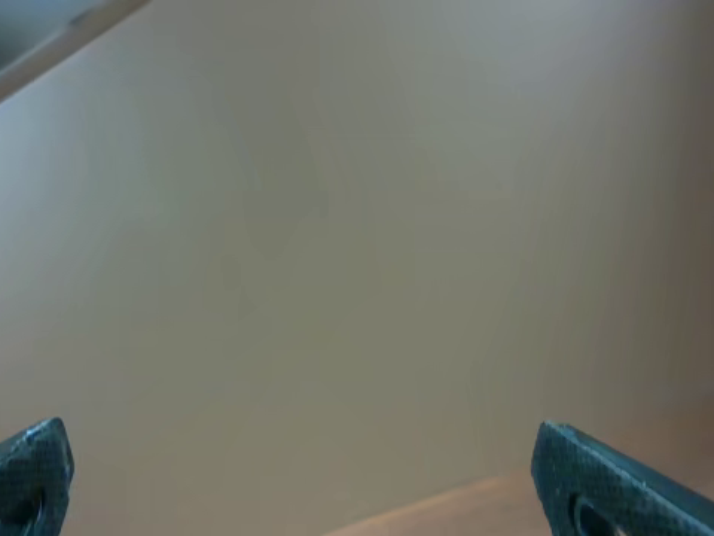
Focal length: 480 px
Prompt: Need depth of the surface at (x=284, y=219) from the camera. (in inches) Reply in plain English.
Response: The surface at (x=284, y=219) sits about 24.5 inches away.

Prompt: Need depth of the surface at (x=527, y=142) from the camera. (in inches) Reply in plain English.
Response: The surface at (x=527, y=142) sits about 23.0 inches away.

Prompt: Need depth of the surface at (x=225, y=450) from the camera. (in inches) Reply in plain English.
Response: The surface at (x=225, y=450) sits about 26.5 inches away.

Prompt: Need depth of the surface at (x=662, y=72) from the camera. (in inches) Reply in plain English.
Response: The surface at (x=662, y=72) sits about 22.2 inches away.

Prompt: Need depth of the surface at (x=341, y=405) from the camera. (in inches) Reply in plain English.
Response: The surface at (x=341, y=405) sits about 25.5 inches away.

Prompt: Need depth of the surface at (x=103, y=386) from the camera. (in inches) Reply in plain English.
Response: The surface at (x=103, y=386) sits about 26.7 inches away.

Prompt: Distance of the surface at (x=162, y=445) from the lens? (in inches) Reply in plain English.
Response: About 26.9 inches from the camera.

